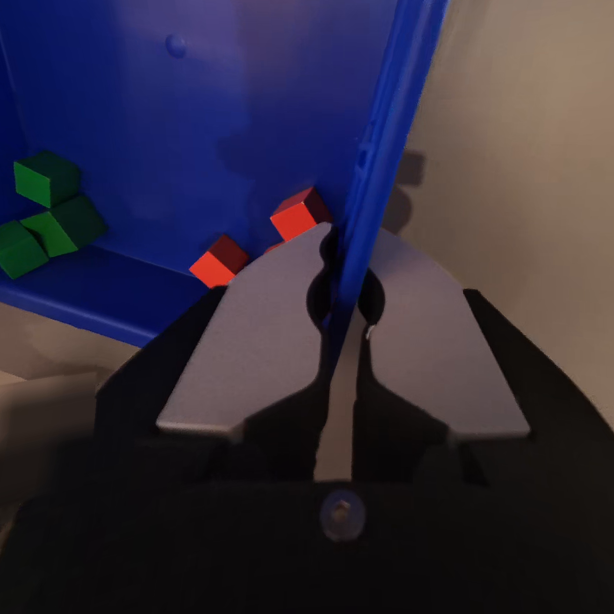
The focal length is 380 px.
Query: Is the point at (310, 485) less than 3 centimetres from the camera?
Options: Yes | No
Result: No
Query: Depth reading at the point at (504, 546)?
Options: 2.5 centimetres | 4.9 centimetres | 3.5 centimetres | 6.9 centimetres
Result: 4.9 centimetres
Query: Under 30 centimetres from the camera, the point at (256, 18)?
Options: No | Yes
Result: Yes
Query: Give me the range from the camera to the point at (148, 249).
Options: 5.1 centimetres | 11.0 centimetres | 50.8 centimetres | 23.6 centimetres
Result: 23.6 centimetres
